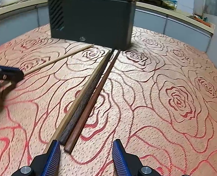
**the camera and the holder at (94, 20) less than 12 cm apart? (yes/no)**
no

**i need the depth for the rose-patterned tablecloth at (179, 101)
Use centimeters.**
Close to 20.1 cm.

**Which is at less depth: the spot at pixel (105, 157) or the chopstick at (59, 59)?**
I'd say the spot at pixel (105, 157).

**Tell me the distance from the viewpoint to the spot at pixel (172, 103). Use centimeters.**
It's roughly 19.5 cm from the lens.

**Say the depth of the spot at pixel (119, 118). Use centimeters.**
15.8 cm or so.

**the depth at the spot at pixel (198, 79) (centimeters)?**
Somewhere near 27.5 cm.

